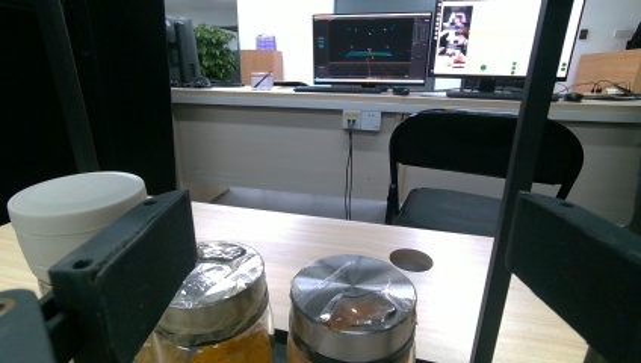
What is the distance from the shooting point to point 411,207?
3.577 feet

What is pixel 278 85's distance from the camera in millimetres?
1896

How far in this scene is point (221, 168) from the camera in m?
1.774

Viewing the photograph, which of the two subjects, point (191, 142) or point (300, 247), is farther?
point (191, 142)

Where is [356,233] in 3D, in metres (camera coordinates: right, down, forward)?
(0.053, 0.073, 0.472)

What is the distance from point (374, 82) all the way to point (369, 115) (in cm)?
37.5

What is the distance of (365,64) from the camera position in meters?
1.764

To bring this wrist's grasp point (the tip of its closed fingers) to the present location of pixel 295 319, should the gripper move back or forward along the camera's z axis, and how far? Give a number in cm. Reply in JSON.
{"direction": "forward", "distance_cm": 2.7}

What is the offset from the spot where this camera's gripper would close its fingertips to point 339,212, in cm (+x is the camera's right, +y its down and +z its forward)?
(9.3, 14.3, 151.9)

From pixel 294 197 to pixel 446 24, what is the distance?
1.131 meters

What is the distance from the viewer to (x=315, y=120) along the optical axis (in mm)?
1567

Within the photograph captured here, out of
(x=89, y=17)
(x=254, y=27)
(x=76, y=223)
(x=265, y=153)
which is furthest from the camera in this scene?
(x=254, y=27)

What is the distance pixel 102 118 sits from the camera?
1365mm

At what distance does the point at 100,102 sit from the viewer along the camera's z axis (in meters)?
1.345

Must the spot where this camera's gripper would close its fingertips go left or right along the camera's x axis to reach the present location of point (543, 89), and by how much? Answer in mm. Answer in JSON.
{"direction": "right", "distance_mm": 92}

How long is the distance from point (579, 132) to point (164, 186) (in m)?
1.749

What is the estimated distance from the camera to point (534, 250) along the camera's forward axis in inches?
3.36

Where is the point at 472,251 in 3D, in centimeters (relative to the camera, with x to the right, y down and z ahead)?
(20.0, 9.1, 42.8)

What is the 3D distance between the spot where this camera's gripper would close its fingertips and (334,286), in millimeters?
54

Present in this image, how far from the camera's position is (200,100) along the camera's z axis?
1667 mm

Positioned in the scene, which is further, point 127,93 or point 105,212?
point 127,93

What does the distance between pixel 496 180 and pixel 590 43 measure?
3200mm

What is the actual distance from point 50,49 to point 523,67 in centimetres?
175.4

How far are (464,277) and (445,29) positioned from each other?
150.7cm

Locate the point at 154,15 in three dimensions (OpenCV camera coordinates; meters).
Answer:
(-0.632, -0.642, 1.267)

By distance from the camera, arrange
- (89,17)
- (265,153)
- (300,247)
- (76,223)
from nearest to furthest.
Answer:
(76,223) → (300,247) → (89,17) → (265,153)

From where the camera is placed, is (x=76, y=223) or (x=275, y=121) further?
(x=275, y=121)
